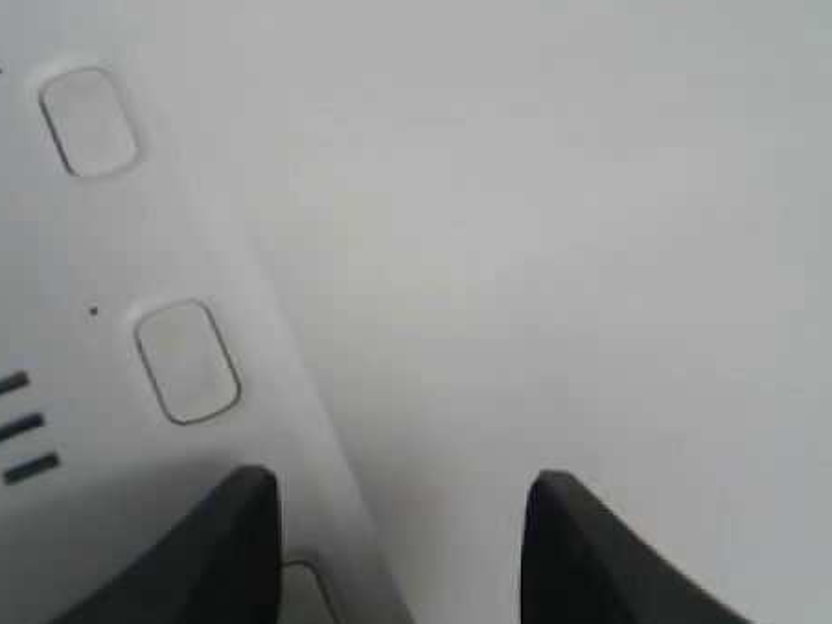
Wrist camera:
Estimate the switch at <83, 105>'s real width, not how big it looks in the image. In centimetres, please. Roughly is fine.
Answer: Approximately 1cm.
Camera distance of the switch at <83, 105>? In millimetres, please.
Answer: Approximately 144mm.
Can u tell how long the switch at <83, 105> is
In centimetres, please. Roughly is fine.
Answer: Approximately 2cm.
